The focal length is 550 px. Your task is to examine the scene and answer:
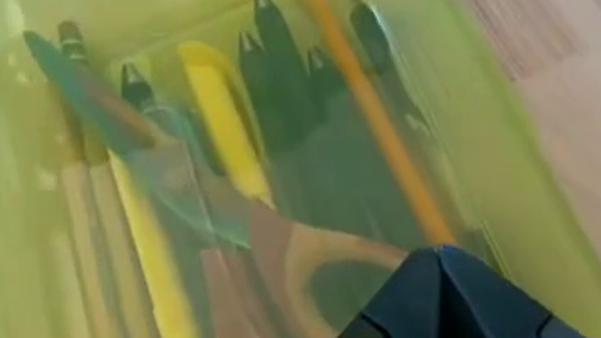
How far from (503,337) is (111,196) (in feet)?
0.47

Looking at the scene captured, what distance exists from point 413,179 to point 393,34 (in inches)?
2.10

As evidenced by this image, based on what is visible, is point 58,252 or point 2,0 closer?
point 58,252

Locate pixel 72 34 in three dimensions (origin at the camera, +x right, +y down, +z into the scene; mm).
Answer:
(-80, -47, 205)

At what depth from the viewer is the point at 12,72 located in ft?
0.67

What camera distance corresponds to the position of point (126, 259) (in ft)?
0.57

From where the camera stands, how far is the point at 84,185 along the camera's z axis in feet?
0.61

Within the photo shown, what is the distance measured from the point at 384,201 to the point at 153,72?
3.66 inches

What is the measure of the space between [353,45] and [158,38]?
6.9 cm

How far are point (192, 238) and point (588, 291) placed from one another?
116 millimetres

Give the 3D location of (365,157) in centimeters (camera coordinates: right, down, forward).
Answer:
(2.1, -0.4, 17.0)

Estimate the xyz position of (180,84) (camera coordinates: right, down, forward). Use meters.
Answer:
(-0.040, -0.029, 0.193)

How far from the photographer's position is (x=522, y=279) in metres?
0.15

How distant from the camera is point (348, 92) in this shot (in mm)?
180

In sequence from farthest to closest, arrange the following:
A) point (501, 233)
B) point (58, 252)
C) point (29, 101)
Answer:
1. point (29, 101)
2. point (58, 252)
3. point (501, 233)

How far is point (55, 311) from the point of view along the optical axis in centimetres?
17.0

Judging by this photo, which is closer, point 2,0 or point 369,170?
point 369,170

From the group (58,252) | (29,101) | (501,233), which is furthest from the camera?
(29,101)

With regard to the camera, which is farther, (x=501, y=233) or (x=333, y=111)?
(x=333, y=111)

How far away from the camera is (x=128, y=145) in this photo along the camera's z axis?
0.19 m

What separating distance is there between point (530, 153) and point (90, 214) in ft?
0.45

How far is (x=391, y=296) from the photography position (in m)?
0.08

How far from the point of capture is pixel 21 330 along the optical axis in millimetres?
170
